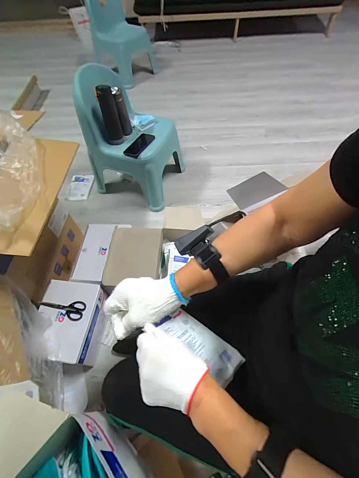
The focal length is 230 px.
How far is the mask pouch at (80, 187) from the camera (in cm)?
138.1
